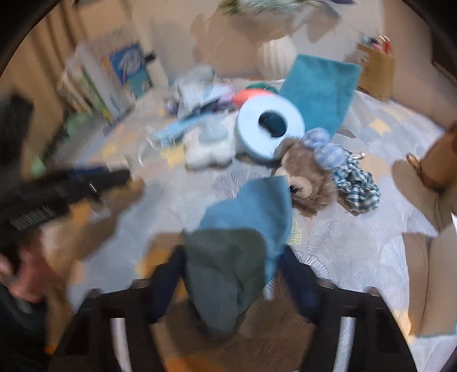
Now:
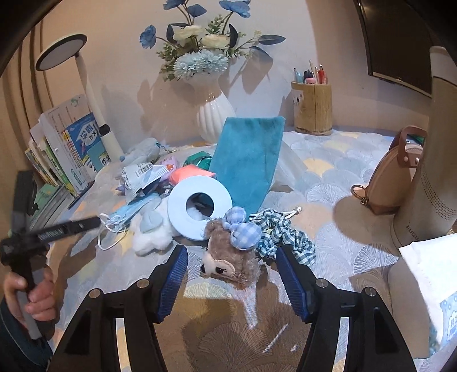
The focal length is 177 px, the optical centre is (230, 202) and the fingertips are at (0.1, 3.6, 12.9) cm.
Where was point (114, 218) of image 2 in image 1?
[161, 135]
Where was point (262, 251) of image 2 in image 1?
[335, 180]
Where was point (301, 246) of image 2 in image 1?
[370, 185]
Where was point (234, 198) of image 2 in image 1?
[307, 126]
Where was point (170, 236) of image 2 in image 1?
[234, 150]
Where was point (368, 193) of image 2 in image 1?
[422, 163]
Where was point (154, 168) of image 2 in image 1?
[216, 87]
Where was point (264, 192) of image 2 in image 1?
[336, 127]
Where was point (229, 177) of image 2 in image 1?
[300, 106]
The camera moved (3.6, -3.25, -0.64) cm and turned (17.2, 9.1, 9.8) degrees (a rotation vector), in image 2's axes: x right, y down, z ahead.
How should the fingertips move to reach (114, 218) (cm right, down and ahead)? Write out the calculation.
In image 1: (161, 135)
Lens distortion: too large to triangulate
Depth by eye ≈ 23.0 cm
Right of the camera ≈ -18.0 cm
Down from the camera ≈ 2.5 cm
Offset = (right, down, depth) − fingertips = (-18.0, 2.5, 23.0) − (0.1, 3.6, 12.9) = (-18.1, -1.1, 10.1) cm
Is that point where the fingertips would close? no
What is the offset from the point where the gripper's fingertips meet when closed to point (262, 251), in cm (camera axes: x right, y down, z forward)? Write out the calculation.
In image 1: (335, 180)
Lens distortion: too large to triangulate
Depth by eye ≈ 14.5 cm
Right of the camera = (x − centre x) × depth ÷ focal length = (262 − 230) × 14.5 ÷ 177 = 2.6 cm
Down from the camera = (y − centre y) × depth ÷ focal length = (251 − 202) × 14.5 ÷ 177 = 4.0 cm
Offset = (right, down, depth) − fingertips = (2.6, 4.0, 14.5) − (0.1, 3.6, 12.9) = (2.5, 0.4, 1.6) cm
Is that point where the fingertips would close? maybe
